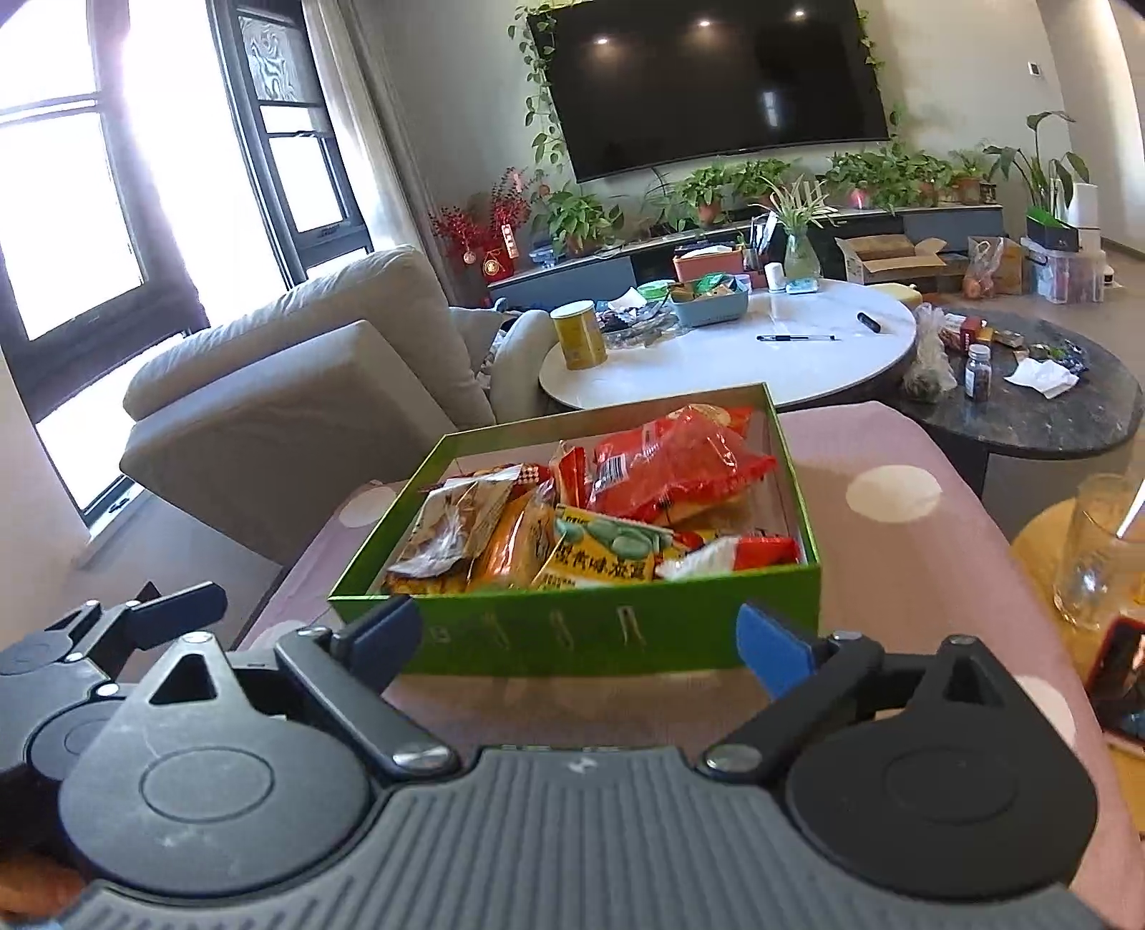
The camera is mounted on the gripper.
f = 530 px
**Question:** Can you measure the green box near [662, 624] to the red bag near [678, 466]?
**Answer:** 96 mm

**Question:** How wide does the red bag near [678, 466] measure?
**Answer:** 62 mm

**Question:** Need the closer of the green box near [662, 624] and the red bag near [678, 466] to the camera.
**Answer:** the green box

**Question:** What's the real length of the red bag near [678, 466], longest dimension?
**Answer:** 97 mm

